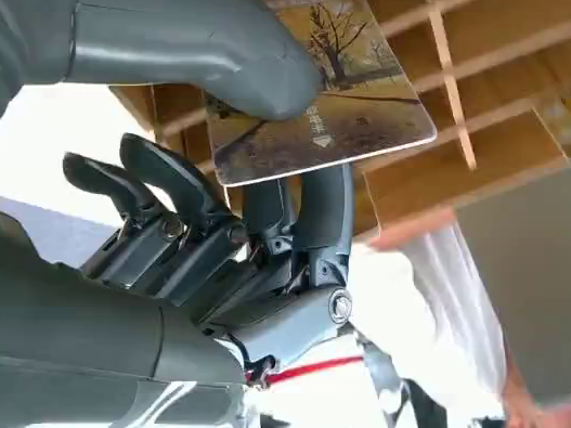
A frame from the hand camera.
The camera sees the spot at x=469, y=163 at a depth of 19.2 centimetres.
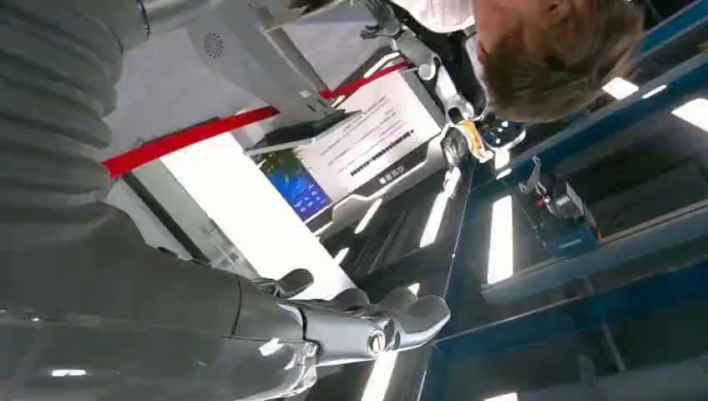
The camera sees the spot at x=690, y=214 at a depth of 184.7 centimetres.
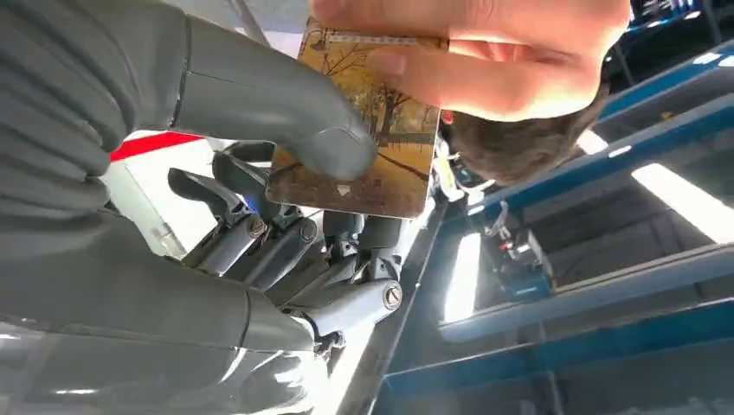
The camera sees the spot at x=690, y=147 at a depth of 311.2 centimetres.
